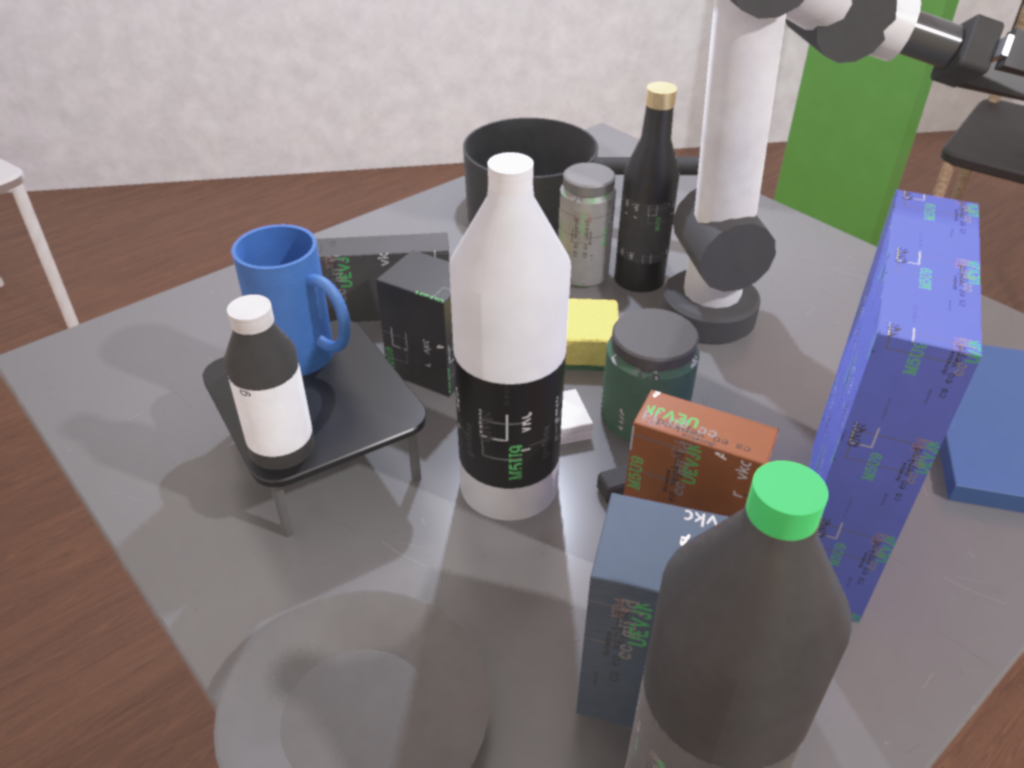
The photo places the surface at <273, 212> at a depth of 2768mm.
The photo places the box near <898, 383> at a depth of 527mm.
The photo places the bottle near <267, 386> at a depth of 626mm.
